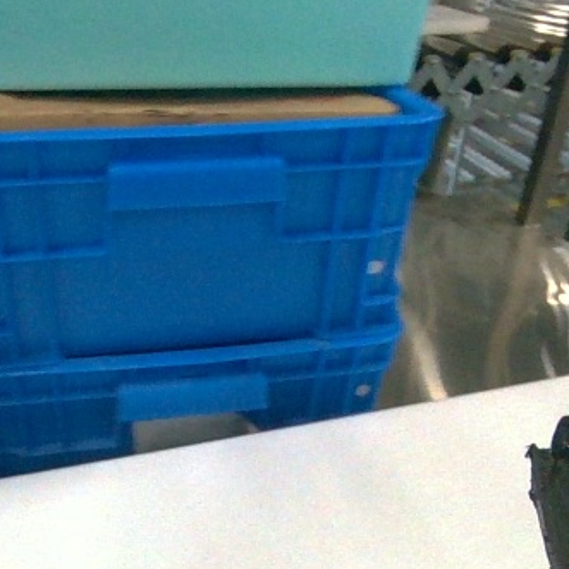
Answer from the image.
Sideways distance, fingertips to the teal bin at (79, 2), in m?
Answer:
left by 0.080
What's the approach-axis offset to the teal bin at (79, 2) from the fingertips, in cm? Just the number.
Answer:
39.9
